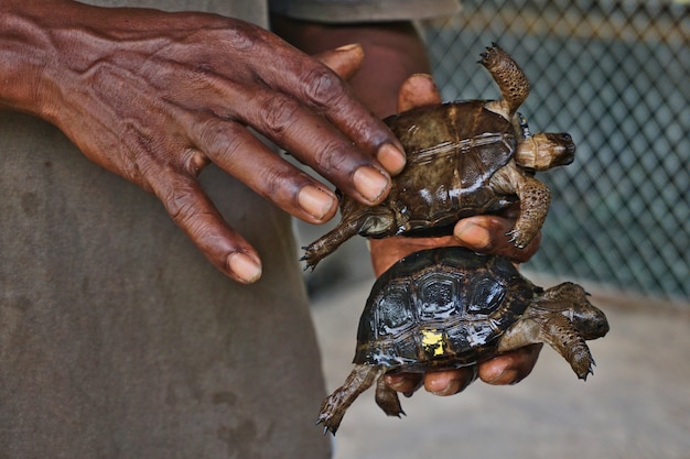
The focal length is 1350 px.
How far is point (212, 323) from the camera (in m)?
0.720
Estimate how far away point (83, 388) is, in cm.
68.1
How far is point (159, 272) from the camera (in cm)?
70.1
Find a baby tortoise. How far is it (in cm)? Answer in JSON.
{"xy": [460, 321], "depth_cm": 66.7}
